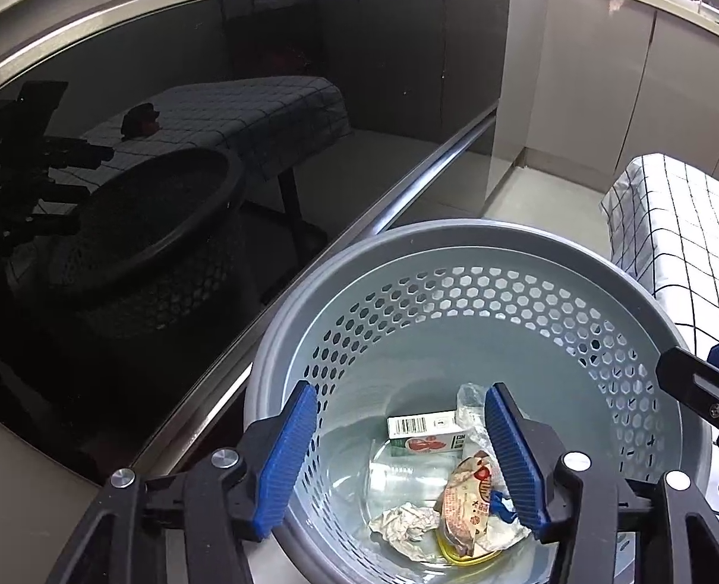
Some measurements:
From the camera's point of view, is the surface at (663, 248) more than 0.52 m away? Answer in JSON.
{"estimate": false}
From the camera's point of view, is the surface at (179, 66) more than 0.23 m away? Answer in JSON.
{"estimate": false}
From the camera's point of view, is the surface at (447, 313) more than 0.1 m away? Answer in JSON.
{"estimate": true}
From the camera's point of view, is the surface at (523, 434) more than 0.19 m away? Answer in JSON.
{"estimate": false}
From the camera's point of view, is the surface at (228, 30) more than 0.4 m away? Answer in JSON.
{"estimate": false}
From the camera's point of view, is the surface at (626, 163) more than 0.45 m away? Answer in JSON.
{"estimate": true}
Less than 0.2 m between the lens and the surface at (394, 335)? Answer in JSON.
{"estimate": false}
